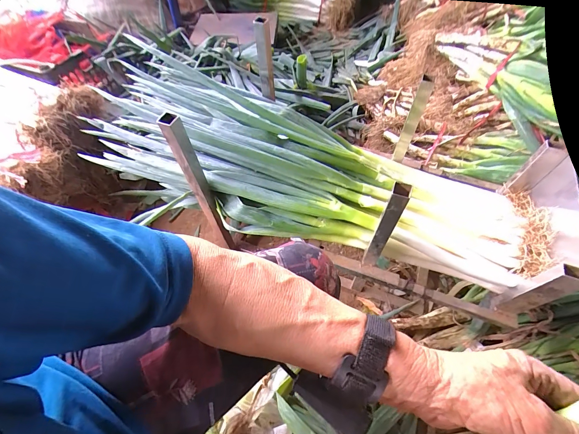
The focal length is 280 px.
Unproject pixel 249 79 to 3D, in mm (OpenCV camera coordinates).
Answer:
(-131, -448, 926)

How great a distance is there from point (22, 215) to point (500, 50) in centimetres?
106.5

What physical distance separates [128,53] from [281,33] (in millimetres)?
607

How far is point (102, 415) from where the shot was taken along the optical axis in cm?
26.5

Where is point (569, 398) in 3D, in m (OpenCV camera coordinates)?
(0.208, 0.135, 0.211)

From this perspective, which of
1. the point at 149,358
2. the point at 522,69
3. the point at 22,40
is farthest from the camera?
the point at 22,40

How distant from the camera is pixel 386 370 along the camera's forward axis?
8.29 inches

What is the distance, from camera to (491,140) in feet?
2.631

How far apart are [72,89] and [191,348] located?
853 millimetres

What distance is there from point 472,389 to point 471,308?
1.385 feet

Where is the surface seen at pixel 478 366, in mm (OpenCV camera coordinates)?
(137, 108, 205)

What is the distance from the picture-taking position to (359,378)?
0.698 feet

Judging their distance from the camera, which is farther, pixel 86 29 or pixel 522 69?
pixel 86 29

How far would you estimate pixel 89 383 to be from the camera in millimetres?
276

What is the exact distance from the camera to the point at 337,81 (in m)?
1.143

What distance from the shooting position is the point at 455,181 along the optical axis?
0.675 m

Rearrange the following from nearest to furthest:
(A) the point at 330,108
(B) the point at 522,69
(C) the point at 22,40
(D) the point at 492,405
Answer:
(D) the point at 492,405 → (B) the point at 522,69 → (A) the point at 330,108 → (C) the point at 22,40

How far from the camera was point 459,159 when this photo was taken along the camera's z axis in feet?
2.658

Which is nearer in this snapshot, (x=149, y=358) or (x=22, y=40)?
(x=149, y=358)

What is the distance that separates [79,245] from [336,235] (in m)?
0.456

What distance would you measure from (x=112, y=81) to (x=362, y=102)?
2.927 feet

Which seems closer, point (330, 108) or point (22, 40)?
point (330, 108)

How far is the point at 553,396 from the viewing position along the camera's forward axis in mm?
213
